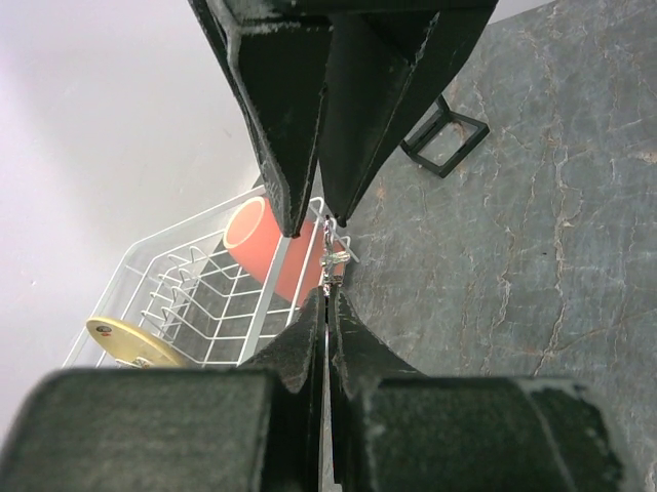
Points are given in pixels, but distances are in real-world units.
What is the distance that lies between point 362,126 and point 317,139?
26mm

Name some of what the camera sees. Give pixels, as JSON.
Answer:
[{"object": "brooch", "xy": [334, 256]}]

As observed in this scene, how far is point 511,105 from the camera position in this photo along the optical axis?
0.414 m

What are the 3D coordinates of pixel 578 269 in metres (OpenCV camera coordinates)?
(0.174, 0.015, 0.284)

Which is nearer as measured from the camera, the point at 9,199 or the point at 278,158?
the point at 278,158

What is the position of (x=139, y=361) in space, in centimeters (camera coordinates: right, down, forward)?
(-23.2, 13.5, 47.6)

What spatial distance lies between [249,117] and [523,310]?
267 mm

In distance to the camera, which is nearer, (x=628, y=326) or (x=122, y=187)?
(x=628, y=326)

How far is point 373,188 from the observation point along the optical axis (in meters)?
0.495

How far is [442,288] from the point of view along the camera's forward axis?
35.1 centimetres

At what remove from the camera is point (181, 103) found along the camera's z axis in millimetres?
677

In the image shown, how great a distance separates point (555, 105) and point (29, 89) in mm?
653

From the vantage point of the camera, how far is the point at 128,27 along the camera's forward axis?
24.27 inches

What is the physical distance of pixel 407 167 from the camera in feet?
1.550

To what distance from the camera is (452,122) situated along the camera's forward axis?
0.460 metres

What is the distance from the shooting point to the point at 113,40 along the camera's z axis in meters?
0.604

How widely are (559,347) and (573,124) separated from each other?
205 mm

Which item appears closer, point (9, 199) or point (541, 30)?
point (541, 30)
